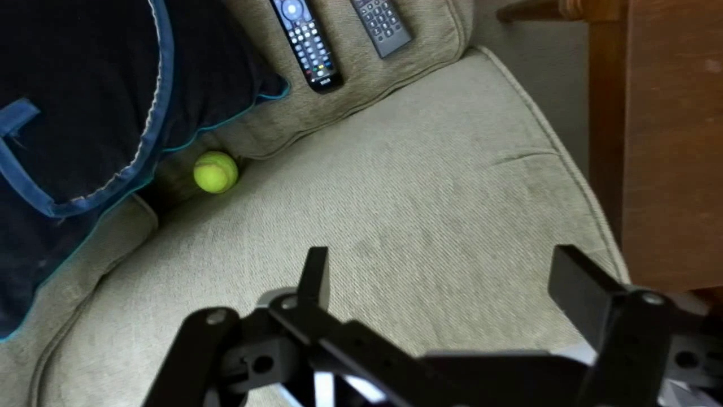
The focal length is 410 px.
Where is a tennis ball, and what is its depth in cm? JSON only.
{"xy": [216, 172], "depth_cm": 62.1}
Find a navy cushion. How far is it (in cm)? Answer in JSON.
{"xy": [74, 91], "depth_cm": 37.0}
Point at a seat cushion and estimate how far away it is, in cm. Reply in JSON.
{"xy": [367, 76], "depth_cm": 58.3}
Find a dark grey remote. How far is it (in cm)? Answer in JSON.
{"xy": [384, 25], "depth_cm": 53.2}
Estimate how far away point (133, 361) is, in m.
0.466
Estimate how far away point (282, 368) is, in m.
0.116
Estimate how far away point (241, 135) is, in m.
0.638
